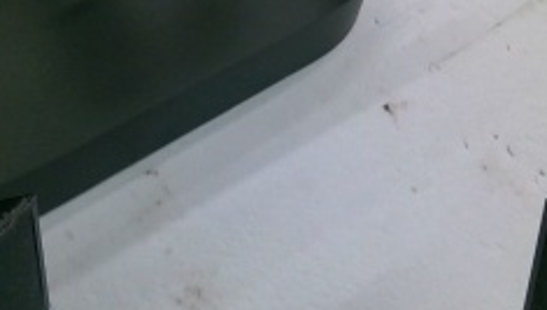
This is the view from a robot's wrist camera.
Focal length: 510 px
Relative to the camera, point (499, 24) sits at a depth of 0.294 meters.
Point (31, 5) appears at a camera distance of 0.248 meters.
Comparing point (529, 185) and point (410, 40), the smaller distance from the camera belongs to point (529, 185).
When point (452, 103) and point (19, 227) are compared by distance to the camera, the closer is point (19, 227).
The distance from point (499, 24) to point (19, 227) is 0.283 meters.
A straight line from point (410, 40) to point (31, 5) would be 0.195 meters long.
